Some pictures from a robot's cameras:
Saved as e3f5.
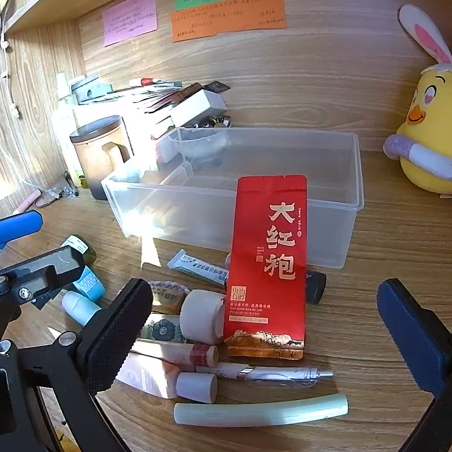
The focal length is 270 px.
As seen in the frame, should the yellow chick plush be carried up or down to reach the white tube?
down
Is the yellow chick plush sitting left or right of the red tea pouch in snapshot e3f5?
right
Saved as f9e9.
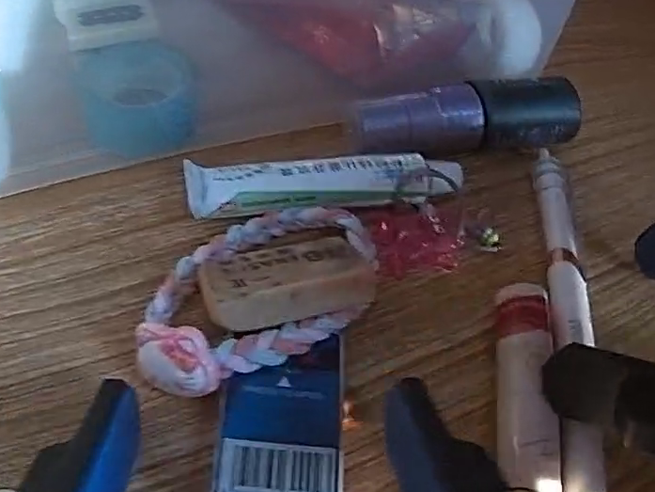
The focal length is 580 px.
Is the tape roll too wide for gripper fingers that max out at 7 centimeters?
Nope
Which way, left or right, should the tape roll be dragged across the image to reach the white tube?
right
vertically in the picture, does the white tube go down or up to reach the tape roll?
up
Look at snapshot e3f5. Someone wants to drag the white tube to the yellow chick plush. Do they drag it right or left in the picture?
right
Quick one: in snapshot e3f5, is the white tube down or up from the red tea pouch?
down
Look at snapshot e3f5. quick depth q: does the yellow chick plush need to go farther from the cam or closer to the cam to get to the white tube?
closer
